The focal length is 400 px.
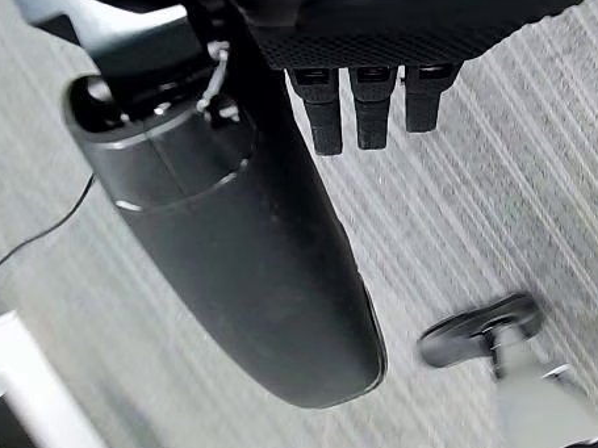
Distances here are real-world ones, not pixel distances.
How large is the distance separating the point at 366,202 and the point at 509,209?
21.4 centimetres

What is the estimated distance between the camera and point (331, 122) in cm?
15.5

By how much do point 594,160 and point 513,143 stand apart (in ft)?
0.358

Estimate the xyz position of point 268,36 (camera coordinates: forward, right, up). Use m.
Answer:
(0.061, -0.005, 0.029)

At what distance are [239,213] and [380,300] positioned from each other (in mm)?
616

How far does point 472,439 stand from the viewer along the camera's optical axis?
0.657m

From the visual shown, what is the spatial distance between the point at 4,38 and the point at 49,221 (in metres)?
0.364

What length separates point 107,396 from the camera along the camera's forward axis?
92.5cm

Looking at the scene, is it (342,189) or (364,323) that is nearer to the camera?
(364,323)

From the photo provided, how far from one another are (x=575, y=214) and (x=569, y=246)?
47mm

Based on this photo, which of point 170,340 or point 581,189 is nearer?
point 581,189

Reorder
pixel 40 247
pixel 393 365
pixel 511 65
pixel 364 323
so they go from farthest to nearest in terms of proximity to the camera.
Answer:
pixel 40 247 → pixel 393 365 → pixel 511 65 → pixel 364 323

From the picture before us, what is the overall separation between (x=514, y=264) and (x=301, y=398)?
1.868 ft

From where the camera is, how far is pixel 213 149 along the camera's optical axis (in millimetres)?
62

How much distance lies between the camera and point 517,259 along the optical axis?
563 mm

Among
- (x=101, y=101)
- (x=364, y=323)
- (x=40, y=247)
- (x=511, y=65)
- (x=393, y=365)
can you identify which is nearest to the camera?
(x=101, y=101)

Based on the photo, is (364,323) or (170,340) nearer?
(364,323)

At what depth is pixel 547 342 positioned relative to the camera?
575mm

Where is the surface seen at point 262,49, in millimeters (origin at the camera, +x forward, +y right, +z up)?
(69, -6, 31)

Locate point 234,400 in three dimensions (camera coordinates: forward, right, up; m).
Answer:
(0.817, -0.124, -0.347)

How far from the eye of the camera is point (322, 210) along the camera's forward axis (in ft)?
0.266

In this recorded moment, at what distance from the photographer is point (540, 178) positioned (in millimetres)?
527

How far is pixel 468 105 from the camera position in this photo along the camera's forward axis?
538mm
